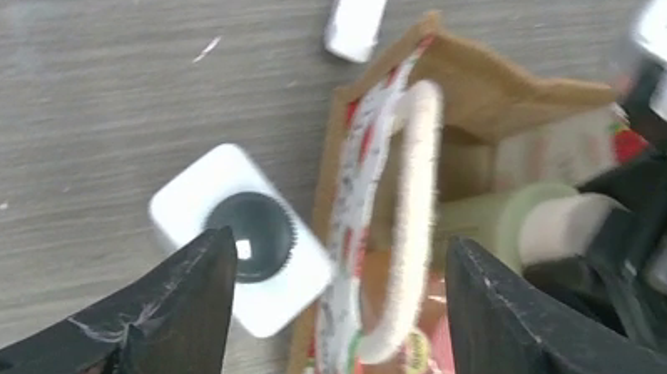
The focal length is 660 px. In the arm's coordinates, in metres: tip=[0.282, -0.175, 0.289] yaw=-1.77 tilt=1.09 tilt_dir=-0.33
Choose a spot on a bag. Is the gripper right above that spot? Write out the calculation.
Bag: at (517, 127)
Going straight down, the gripper lands at: (271, 266)
Error right in the image ≈ 0.172 m
Error up in the image ≈ 0.096 m
Image right, in the arm's axes = (cos(yaw), sin(yaw)) = (cos(-1.77), sin(-1.77)) = (-0.198, -0.980)
Image up, in the arm's axes = (-sin(yaw), cos(yaw)) = (0.980, -0.198)
Move = error right × image right + error up × image up = 0.172 × (-0.198, -0.980) + 0.096 × (0.980, -0.198) = (0.060, -0.188) m
Target = tip + move = (0.282, -0.175) + (0.060, -0.188) = (0.342, -0.363) m
Distance to move = √(0.060² + (-0.188)²) = 0.197 m
Lined up (within 0.02 m)? 0.197 ≥ 0.02, so no
